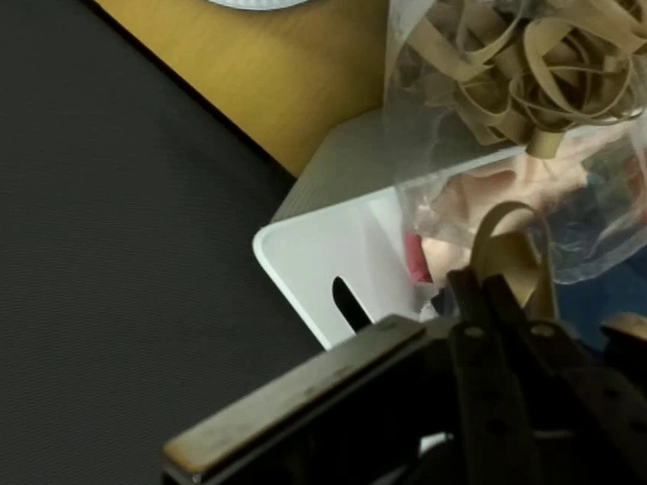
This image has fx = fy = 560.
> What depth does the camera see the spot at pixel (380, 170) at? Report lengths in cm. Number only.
35.2
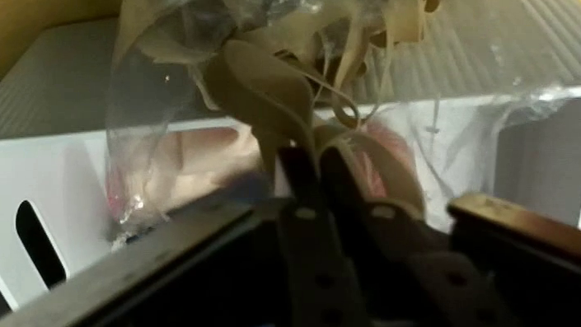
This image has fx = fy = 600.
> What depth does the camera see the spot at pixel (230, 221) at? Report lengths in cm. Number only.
11.8
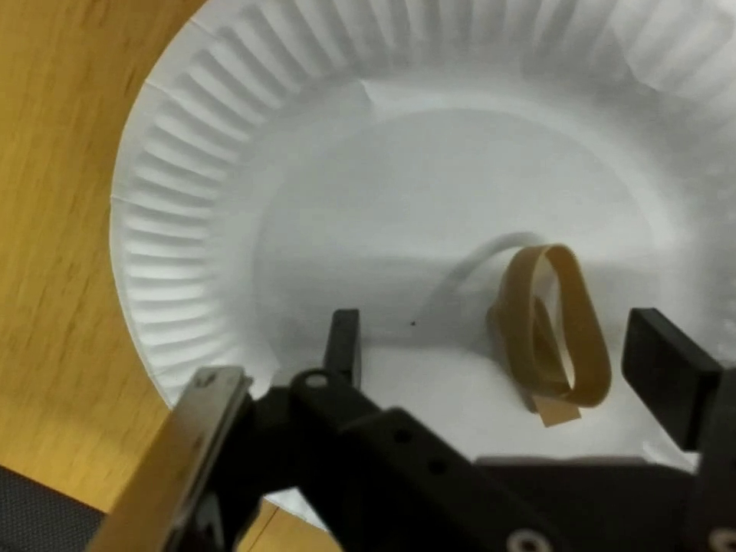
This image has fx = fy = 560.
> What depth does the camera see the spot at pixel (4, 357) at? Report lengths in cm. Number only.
24.0
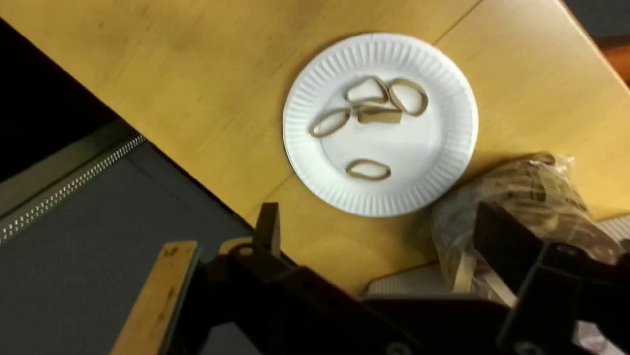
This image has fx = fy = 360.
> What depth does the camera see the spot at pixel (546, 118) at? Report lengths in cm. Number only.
39.8
